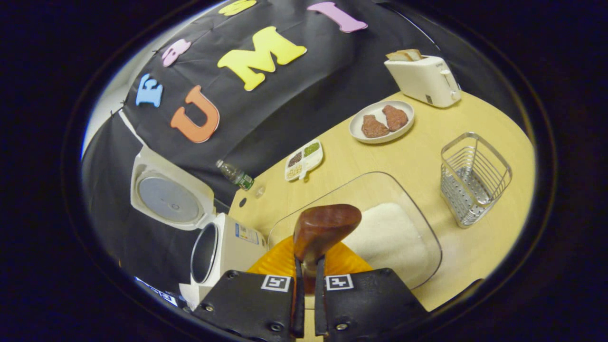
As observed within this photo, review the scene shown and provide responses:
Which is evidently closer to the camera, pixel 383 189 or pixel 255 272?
pixel 255 272

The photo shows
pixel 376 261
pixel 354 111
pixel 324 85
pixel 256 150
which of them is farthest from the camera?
pixel 256 150

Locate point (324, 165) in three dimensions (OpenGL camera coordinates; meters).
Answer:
(0.057, 0.025, -0.455)

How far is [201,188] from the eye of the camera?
27.2 cm

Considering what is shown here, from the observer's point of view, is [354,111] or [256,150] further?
[256,150]

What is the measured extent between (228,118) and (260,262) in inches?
29.78

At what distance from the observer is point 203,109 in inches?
23.34

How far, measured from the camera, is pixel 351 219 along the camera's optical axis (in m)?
0.07

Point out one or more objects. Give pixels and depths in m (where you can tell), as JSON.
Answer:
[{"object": "wooden spoon", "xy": [325, 228], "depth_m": 0.068}, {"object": "wire chopstick holder", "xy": [472, 178]}]

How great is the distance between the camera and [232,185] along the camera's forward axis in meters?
0.89

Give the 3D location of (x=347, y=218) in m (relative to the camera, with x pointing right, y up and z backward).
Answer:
(0.021, -0.025, -0.069)

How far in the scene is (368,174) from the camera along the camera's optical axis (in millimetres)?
323

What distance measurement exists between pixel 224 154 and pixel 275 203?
490mm

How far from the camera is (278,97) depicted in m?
0.60

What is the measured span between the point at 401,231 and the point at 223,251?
0.952 ft

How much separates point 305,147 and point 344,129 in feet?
0.57

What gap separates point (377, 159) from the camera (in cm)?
33.2

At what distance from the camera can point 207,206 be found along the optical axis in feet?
0.98
